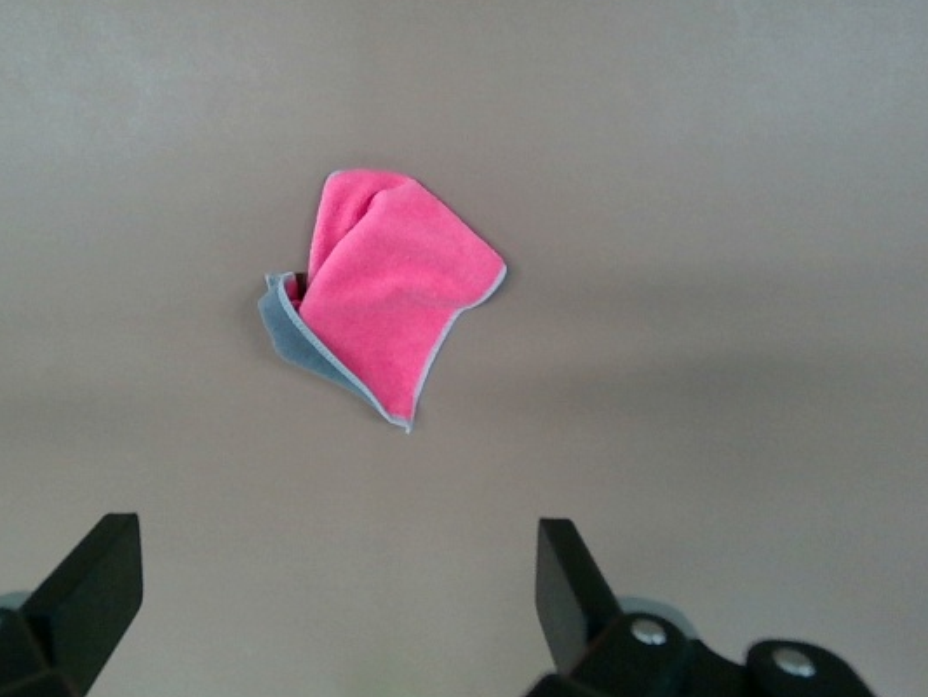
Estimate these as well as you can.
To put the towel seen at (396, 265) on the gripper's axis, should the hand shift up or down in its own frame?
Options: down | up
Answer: up
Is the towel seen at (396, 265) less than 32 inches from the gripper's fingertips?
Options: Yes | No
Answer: Yes
